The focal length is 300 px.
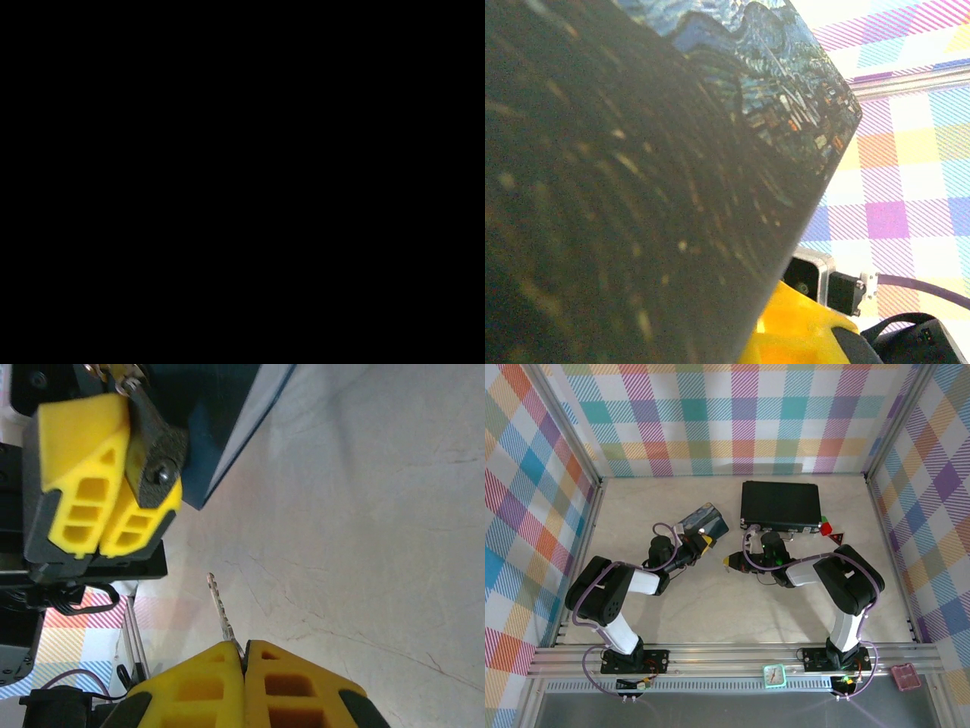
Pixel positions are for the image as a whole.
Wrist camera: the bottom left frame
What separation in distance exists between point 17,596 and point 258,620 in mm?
158

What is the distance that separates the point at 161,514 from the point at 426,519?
0.366 feet

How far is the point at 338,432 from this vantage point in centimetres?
17.5

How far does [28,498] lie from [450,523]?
162 mm

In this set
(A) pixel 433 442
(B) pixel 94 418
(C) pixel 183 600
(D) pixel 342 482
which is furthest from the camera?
(C) pixel 183 600

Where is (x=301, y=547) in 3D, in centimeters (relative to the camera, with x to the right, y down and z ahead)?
(3.9, 0.0, 18.9)

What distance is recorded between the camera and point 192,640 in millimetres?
318

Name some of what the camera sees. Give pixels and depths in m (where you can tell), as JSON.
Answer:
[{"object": "blue starry-night tin", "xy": [227, 432]}, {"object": "small dark block", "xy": [157, 466], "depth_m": 0.095}, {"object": "thin silver key", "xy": [219, 605]}]

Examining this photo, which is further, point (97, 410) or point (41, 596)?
point (41, 596)

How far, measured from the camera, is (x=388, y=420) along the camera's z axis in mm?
146

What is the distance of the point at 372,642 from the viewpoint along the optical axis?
135 millimetres

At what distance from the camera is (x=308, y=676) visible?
6.9 centimetres

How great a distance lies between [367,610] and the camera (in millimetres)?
140

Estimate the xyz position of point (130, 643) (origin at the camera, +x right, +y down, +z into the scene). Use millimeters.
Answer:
(-211, 188, 579)

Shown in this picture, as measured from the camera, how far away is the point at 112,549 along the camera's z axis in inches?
5.23

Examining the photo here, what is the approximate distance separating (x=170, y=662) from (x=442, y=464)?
348 millimetres

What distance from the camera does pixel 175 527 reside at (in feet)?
1.43

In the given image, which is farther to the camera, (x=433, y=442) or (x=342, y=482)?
(x=342, y=482)
